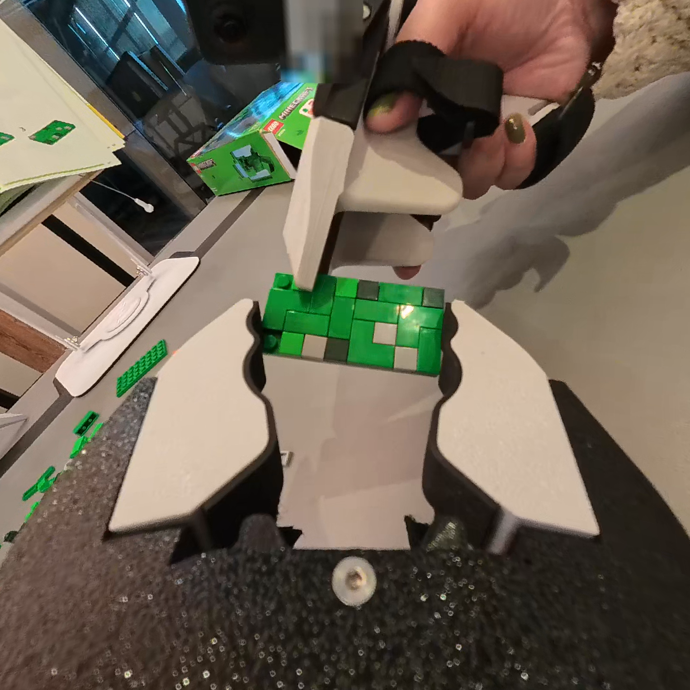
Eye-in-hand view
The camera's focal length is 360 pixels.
Q: From where the camera is, is point (503, 472) the more distant one compared to point (351, 312)?
A: no
Q: Estimate how far from the lens point (601, 355) is.
A: 15.1 cm
Q: In this photo, does point (46, 406) lie less than 30 cm from the point the shot was taken from?
A: no
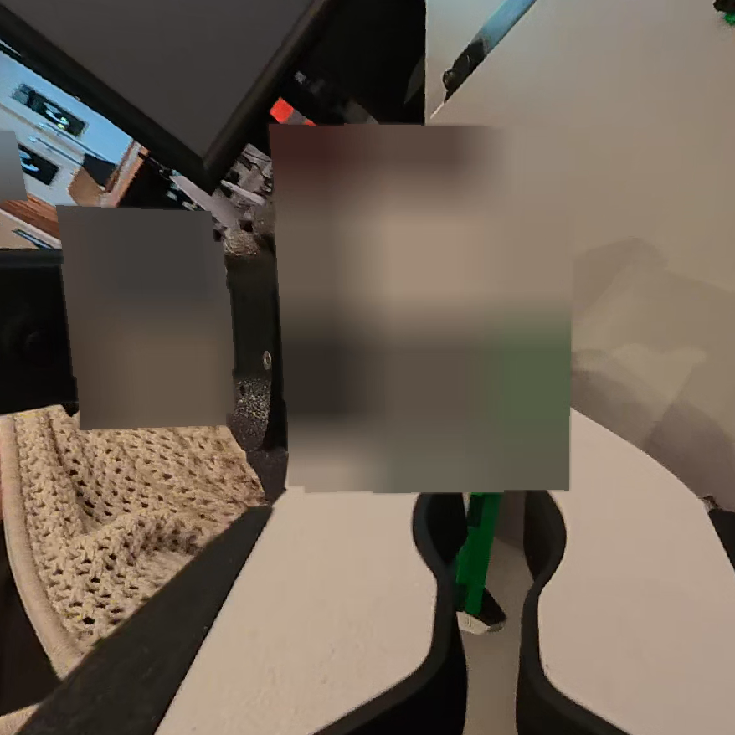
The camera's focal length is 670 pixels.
Q: From where the camera is, is point (22, 707) the more distant one compared to point (13, 262)?
A: yes
Q: Estimate how far from the lens point (114, 506) is.
A: 39.7 cm
Q: In this photo, does point (48, 17) lie less than 54 cm from the point the shot was taken from?
A: no
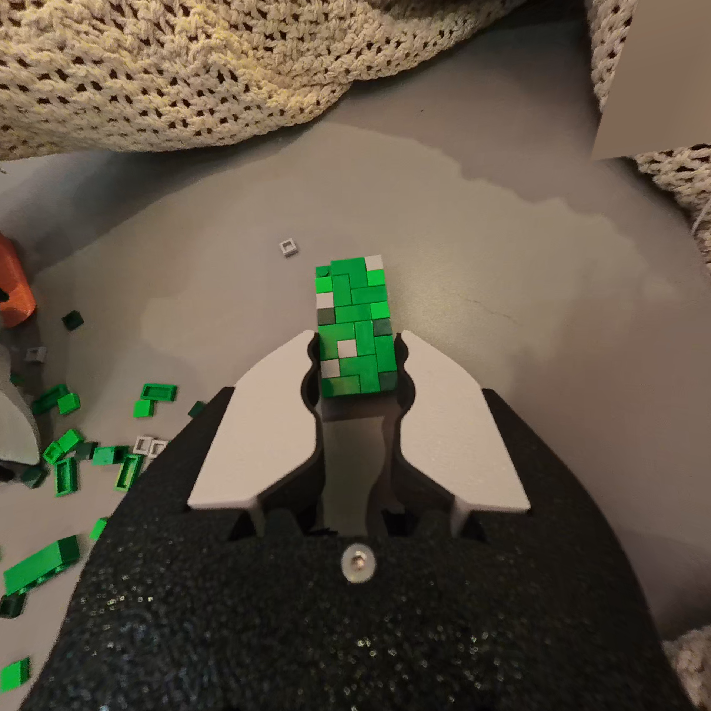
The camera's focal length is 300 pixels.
Q: From where the camera is, is point (113, 145) the more distant one compared to point (38, 498)?
A: yes
Q: Estimate how far from the lens point (422, 332) is.
A: 14.8 cm
Q: In this photo, does point (220, 154) lie less than 10 cm from the point the shot was taken from?
A: no
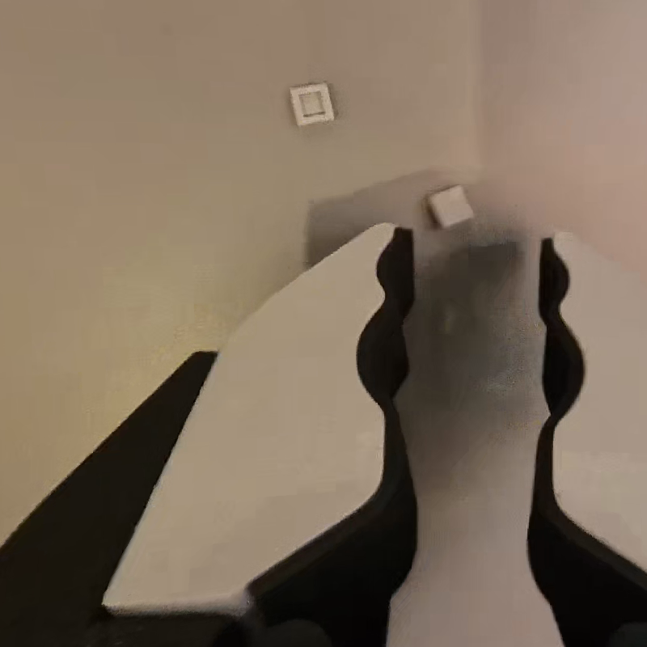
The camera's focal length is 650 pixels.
Q: From where the camera is, is point (508, 338) the more distant one compared to point (131, 600)?
A: yes
Q: Estimate how far from the lens point (516, 150) is.
A: 14.2 cm
Q: In this photo, does point (214, 484) lie less than 10 cm from the point the shot was taken from?
A: yes
